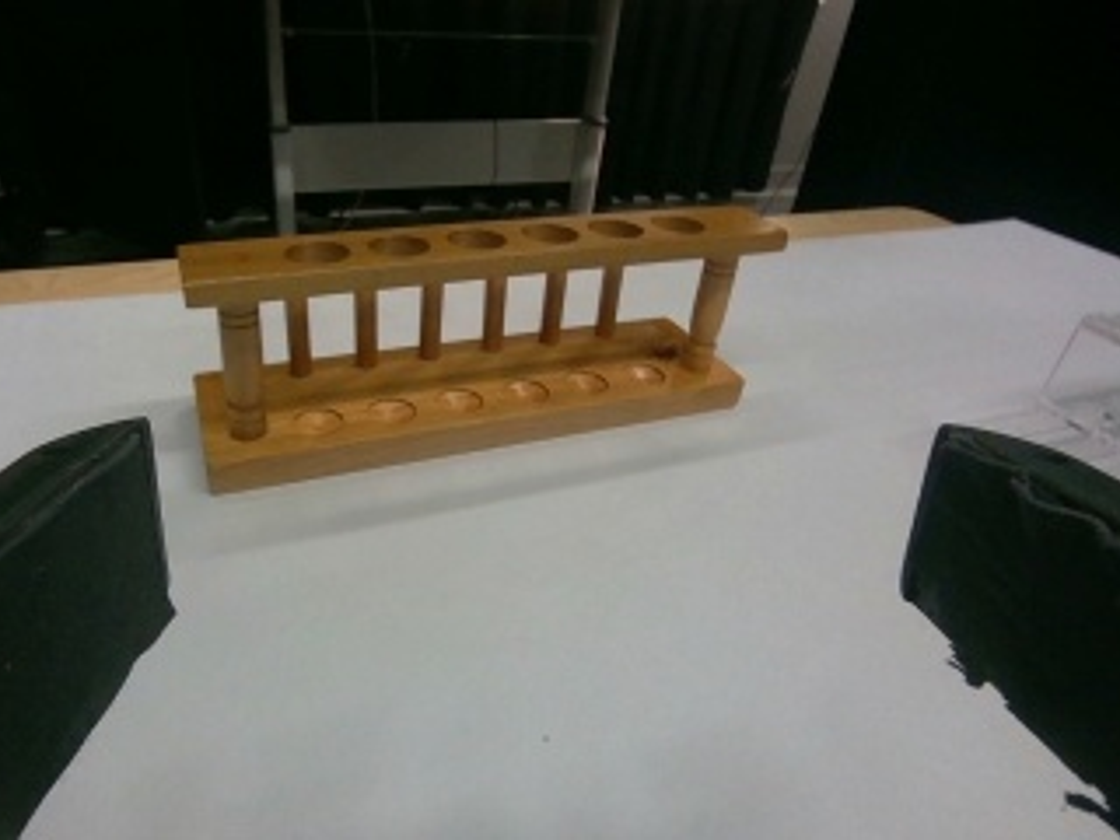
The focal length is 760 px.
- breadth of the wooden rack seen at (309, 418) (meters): 0.088
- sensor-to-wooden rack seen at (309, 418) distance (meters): 0.303
